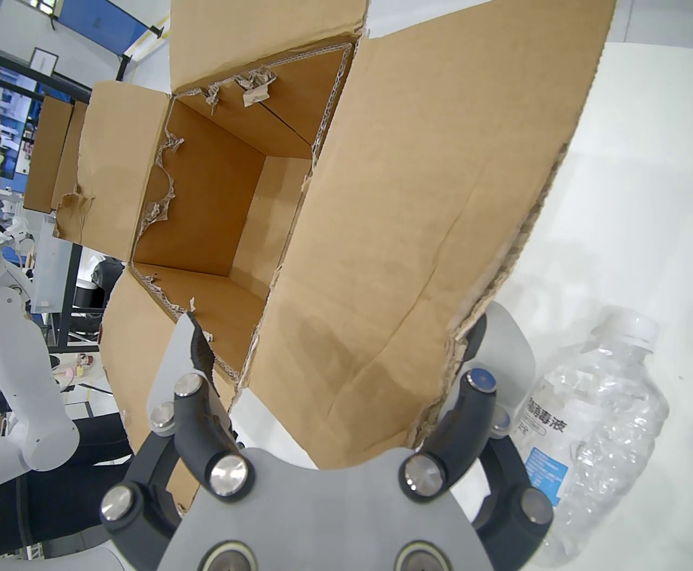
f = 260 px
Q: the point at x=170, y=219 further from lens than the point at x=313, y=15
1. No 2. Yes
A: 2. Yes
Q: How far off is the point at x=568, y=78 from whoever took this picture?
1. 8.0 cm 2. 36.0 cm 3. 16.9 cm
A: 1. 8.0 cm
Q: Which is further into the scene, the point at x=470, y=83 or the point at x=211, y=5?
1. the point at x=470, y=83 2. the point at x=211, y=5
A: 2. the point at x=211, y=5
